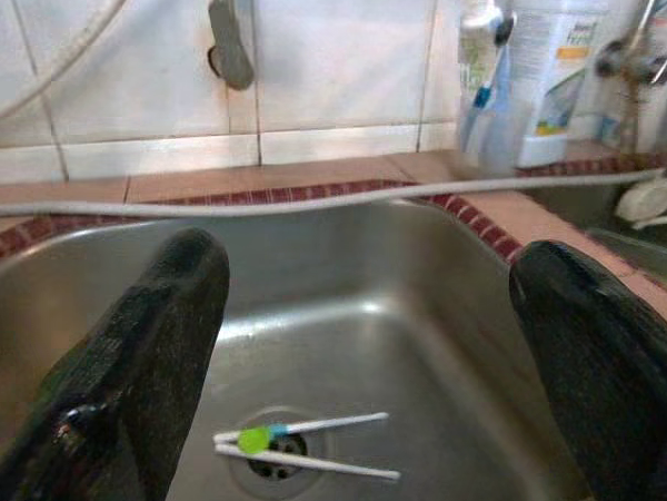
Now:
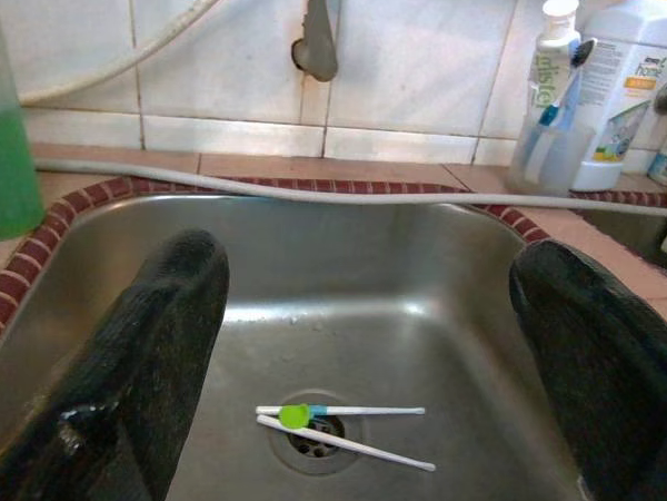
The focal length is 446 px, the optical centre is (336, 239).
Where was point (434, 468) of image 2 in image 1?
[399, 475]
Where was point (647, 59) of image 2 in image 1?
[576, 27]
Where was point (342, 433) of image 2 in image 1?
[305, 451]
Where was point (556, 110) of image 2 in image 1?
[488, 91]
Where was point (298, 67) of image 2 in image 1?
[217, 75]
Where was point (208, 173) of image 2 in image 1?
[136, 199]
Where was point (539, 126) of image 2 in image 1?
[474, 109]
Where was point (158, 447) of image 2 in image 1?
on the gripper
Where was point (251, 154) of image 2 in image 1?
[184, 170]
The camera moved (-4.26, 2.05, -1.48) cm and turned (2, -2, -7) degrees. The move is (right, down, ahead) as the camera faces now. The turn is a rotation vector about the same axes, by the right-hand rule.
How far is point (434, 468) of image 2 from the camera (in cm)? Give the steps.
Same point in image 1: (399, 475)
Lens distortion: small
With the camera's turn undone = (399, 475) rotated by (-2, 2, 7) degrees = (385, 503)
Shift in x = 385 - 434 = -49 px
Pixels from centre = 385 - 336 = 49 px
Depth = (focal length · move right - pixels from centre · move ahead) / shift = (446 · (-4.26) - 49 · (-1.48)) / (-49) = (-1899.96 - (-72.52)) / (-49) = -1827.44 / (-49) = 37.3 cm
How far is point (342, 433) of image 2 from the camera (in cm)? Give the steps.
Same point in image 1: (305, 451)
Lens distortion: small
With the camera's turn undone = (305, 451) rotated by (-2, 2, 7) degrees = (293, 465)
Shift in x = 293 - 342 = -49 px
Pixels from centre = 293 - 336 = -43 px
Depth = (focal length · move right - pixels from centre · move ahead) / shift = (446 · (-4.26) - (-43) · (-1.48)) / (-49) = (-1899.96 - 63.64) / (-49) = -1963.6 / (-49) = 40.1 cm
